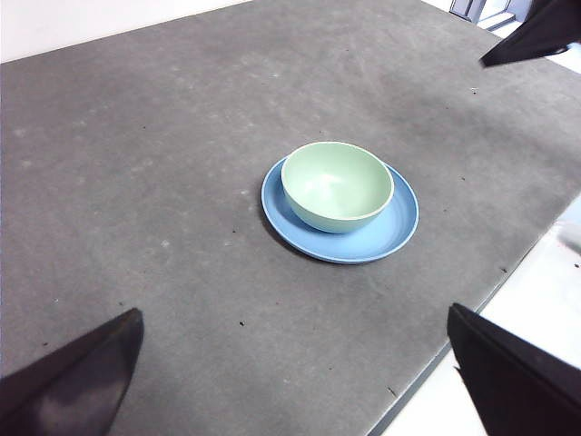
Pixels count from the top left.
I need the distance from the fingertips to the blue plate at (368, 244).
15.1 inches.
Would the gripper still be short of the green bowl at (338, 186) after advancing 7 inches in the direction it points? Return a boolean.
True
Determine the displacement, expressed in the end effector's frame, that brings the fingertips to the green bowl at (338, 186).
2.1 inches to the right; 3.3 inches down; 17.0 inches forward.
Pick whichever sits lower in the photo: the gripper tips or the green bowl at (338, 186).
The gripper tips.
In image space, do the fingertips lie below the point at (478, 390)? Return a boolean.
False.
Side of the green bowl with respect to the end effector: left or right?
Right.
